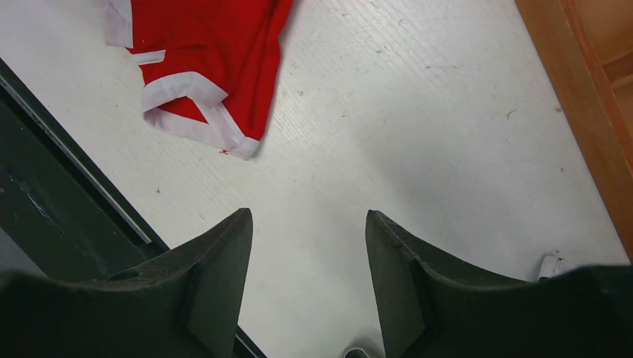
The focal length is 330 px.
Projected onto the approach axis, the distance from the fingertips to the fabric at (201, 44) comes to 16.1 cm.
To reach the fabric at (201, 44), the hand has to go left.
